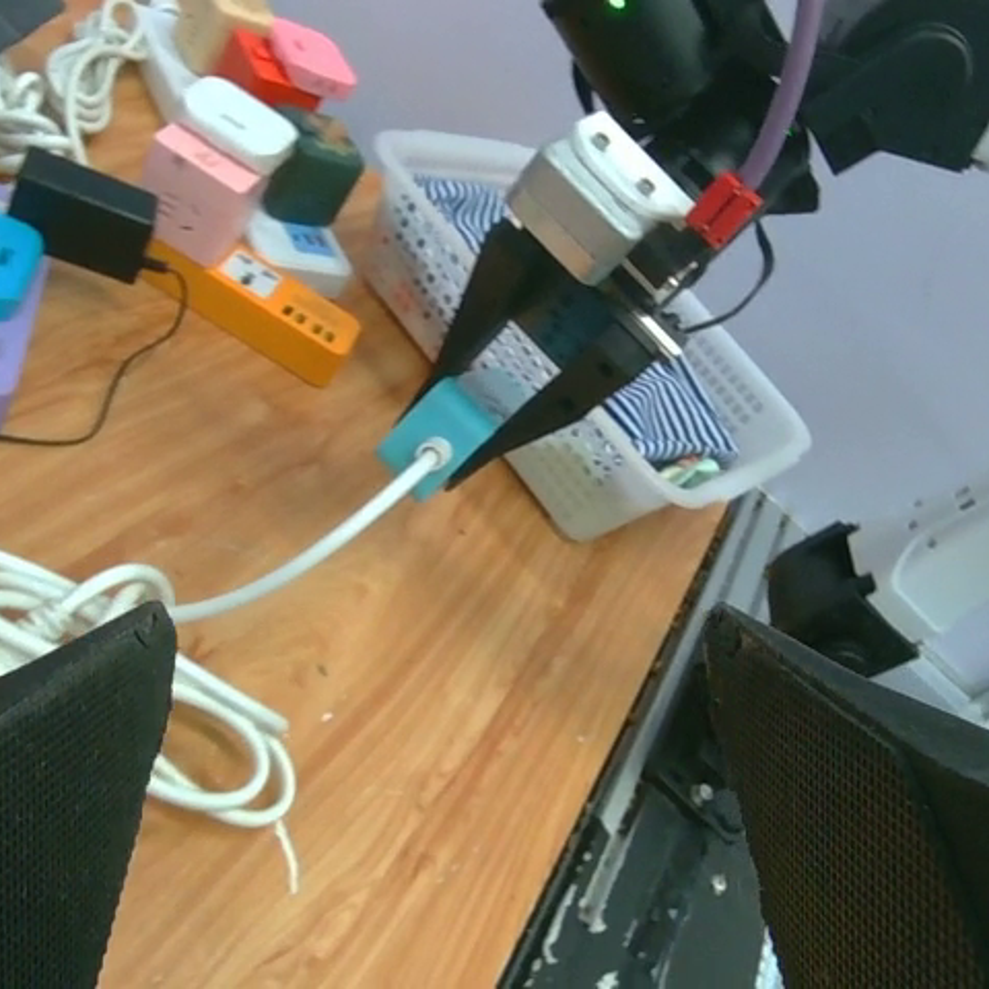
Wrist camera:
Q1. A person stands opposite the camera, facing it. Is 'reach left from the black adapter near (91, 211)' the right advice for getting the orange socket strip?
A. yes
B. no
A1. A

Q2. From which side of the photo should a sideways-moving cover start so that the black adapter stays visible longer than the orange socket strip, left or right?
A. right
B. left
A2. A

